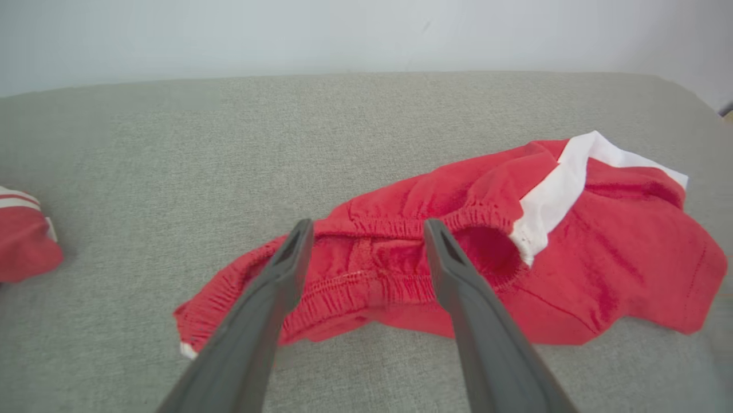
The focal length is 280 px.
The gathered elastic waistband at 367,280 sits 5.2 inches from the camera.
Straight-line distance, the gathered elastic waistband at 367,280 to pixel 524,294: 3.8 inches.
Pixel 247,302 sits 2.7 inches from the camera.
